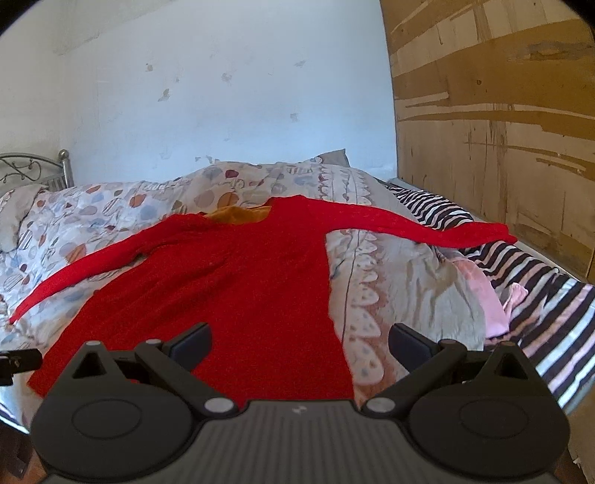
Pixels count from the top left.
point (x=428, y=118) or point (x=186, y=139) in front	Point (x=428, y=118)
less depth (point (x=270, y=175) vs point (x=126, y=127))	Point (x=270, y=175)
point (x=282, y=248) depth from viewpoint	16.8 inches
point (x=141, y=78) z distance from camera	48.6 inches
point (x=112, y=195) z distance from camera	29.5 inches
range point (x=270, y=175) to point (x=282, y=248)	17.5 inches
